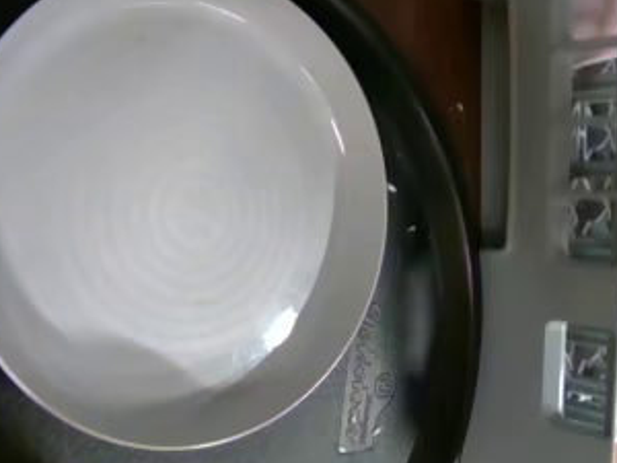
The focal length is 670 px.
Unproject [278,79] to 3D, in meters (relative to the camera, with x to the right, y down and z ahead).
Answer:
(-0.012, -0.067, 0.305)

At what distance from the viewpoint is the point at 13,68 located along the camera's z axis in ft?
0.77

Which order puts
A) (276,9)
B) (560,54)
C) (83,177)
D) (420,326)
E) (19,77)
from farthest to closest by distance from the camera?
(420,326) → (560,54) → (276,9) → (83,177) → (19,77)

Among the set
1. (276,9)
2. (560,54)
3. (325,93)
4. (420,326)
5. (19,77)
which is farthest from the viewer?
(420,326)

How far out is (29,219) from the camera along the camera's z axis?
0.806 ft

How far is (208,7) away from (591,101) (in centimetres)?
20.7

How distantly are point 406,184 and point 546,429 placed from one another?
0.18 meters

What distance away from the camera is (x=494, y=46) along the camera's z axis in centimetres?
39.3

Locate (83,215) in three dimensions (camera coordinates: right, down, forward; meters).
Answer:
(-0.081, -0.005, 0.258)

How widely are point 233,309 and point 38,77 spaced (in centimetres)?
11.8

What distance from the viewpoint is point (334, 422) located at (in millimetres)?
343

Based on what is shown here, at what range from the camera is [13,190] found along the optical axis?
0.24m

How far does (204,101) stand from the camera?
0.29 m

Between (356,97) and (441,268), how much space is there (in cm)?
12.2

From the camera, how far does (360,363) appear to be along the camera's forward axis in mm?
353

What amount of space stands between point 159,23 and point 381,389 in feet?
0.70

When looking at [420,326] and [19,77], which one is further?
[420,326]

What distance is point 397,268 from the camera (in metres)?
0.37

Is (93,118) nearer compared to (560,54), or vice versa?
(93,118)

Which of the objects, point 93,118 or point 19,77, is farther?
point 93,118

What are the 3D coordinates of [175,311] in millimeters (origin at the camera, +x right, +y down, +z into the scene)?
(-53, 33, 282)

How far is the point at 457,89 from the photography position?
0.40 meters

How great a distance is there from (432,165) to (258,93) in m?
0.11
